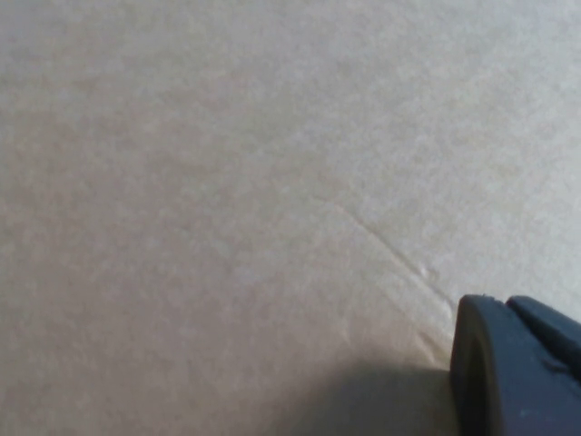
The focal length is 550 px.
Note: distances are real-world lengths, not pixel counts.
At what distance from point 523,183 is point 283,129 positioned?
9.4 cm

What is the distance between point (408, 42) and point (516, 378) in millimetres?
201

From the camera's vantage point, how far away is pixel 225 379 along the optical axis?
151 millimetres

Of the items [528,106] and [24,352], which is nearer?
[24,352]

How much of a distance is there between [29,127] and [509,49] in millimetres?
212

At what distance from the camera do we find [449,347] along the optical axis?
166 mm

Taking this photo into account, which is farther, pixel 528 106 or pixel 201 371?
pixel 528 106

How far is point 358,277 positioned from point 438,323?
0.092 ft

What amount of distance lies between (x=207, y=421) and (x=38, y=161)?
102 millimetres

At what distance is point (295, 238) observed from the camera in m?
0.180

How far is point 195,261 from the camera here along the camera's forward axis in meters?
0.170

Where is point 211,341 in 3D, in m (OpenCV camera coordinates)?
(-0.021, 0.033, 0.156)

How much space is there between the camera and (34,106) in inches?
7.69

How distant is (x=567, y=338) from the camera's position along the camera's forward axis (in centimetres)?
9.5

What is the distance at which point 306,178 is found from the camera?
0.641 feet

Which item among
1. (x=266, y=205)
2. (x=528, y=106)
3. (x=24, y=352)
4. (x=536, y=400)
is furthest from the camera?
(x=528, y=106)

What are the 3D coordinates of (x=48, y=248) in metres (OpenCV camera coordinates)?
(-0.070, 0.007, 0.165)

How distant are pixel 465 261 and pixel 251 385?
8.4cm

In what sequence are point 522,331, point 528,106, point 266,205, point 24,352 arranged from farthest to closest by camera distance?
1. point 528,106
2. point 266,205
3. point 24,352
4. point 522,331

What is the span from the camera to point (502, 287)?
18.2 cm

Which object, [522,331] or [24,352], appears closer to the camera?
[522,331]

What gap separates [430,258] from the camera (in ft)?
0.605

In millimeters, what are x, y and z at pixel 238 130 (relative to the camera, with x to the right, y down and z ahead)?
(-17, -35, 204)
